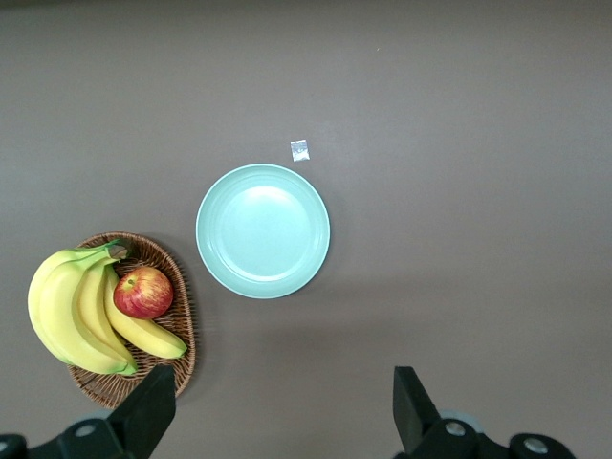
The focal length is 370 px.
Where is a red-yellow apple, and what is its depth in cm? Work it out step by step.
Pixel: (143, 295)
Endpoints: (125, 313), (163, 274)
Size in pixels = √((163 − 125)² + (313 − 274)²) = 54 px
True size ≈ 7.4 cm
Depth = focal length × true size ÷ size in pixels = 370 × 7.4 ÷ 54 = 50.7 cm
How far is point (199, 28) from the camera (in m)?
0.552
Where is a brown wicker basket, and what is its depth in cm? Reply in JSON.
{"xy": [107, 389], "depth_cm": 58.5}
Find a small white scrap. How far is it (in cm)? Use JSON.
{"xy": [298, 147], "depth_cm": 55.5}
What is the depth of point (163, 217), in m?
0.574
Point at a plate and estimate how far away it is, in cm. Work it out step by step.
Pixel: (262, 224)
Endpoints: (262, 163), (262, 298)
Size in pixels = 298 − 163 = 135 px
True size ≈ 19.9 cm
Depth = focal length × true size ÷ size in pixels = 370 × 19.9 ÷ 135 = 54.5 cm
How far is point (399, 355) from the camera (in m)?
0.566
